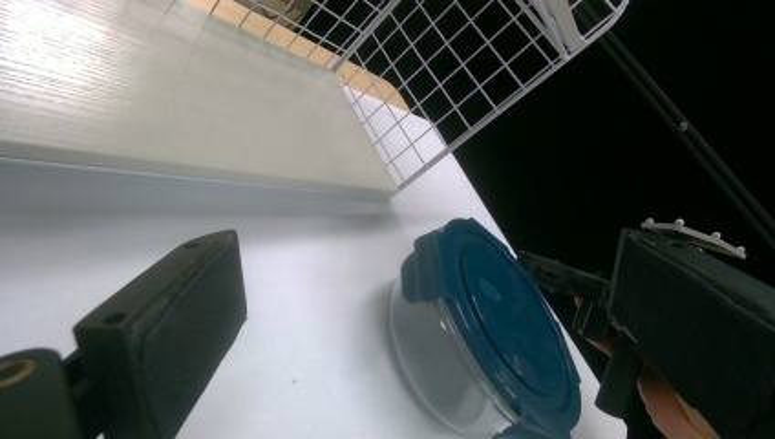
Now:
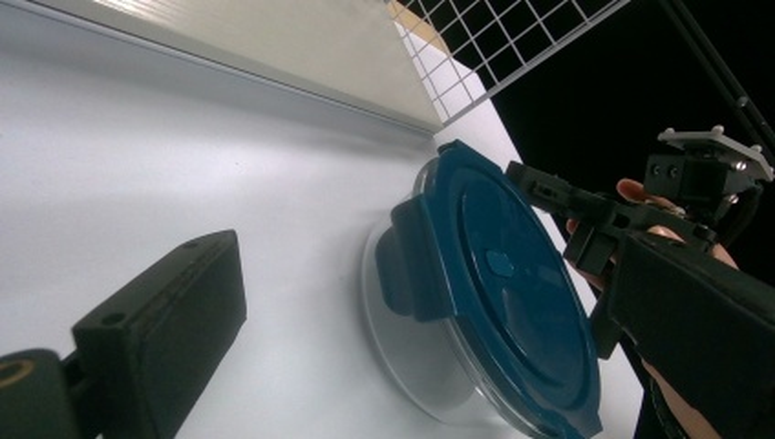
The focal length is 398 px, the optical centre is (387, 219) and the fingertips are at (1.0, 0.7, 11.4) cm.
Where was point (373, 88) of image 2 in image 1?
[322, 166]
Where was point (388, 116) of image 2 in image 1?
[339, 190]
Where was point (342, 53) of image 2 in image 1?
[288, 136]
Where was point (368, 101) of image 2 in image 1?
[317, 181]
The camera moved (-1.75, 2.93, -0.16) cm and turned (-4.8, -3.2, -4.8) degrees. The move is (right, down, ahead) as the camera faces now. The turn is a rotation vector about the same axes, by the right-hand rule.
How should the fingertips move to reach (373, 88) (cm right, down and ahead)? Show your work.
In image 1: (322, 166)
Lens distortion: small
With the camera's turn undone = (322, 166) rotated by (4.8, 3.2, 4.8) degrees = (350, 128)
Disparity in y = 128 − 88 = 40 px
Pixels from centre = 128 − 219 = -91 px
Depth = (focal length × move down − pixels from centre × move ahead) / disparity = (398 × 2.93 − (-91) × (-0.16)) / 40 = (1166.14 − 14.56) / 40 = 1151.58 / 40 = 28.8 cm
Right of the camera = (x − centre x) × depth / focal length = (373 − 387) × 28.8 / 398 = -1.0 cm
Down from the camera = (y − centre y) × depth / focal length = (88 − 219) × 28.8 / 398 = -9.5 cm
Offset = (right, down, depth) − fingertips = (-1.0, -9.5, 28.8) − (1.0, 0.7, 11.4) = (-2.0, -10.2, 17.4) cm
Between the fingers? no
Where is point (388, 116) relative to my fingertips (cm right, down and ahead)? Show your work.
In image 1: (339, 190)
Lens distortion: small
With the camera's turn undone = (339, 190) rotated by (4.8, 3.2, 4.8) degrees = (365, 153)
Disparity in y = 153 − 116 = 37 px
Pixels from centre = 153 − 219 = -66 px
Depth = (focal length × move down − pixels from centre × move ahead) / disparity = (398 × 2.93 − (-66) × (-0.16)) / 37 = (1166.14 − 10.56) / 37 = 1155.58 / 37 = 31.2 cm
Right of the camera = (x − centre x) × depth / focal length = (388 − 387) × 31.2 / 398 = 0.1 cm
Down from the camera = (y − centre y) × depth / focal length = (116 − 219) × 31.2 / 398 = -8.1 cm
Offset = (right, down, depth) − fingertips = (0.1, -8.1, 31.2) − (1.0, 0.7, 11.4) = (-0.9, -8.8, 19.8) cm
Between the fingers? no
